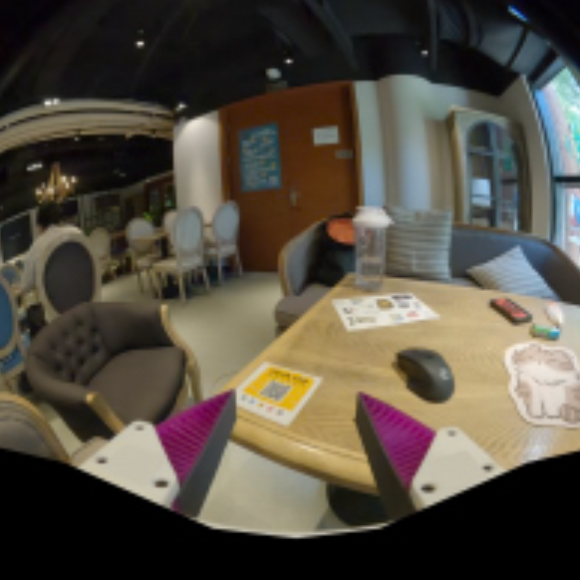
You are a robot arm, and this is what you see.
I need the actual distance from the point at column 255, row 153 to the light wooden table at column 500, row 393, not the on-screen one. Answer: 356.8 centimeters
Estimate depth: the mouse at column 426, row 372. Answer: 31.3 centimeters
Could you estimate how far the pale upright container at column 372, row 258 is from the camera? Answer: 65.5 centimeters
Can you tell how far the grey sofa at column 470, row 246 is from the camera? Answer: 129.3 centimeters
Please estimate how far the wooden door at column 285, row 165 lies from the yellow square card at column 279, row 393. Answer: 320.3 centimeters
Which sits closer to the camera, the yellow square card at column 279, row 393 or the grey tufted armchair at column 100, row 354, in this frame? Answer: the yellow square card
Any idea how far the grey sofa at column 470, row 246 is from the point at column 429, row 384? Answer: 139.8 centimeters
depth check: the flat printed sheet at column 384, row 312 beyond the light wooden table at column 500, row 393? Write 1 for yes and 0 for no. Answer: 1
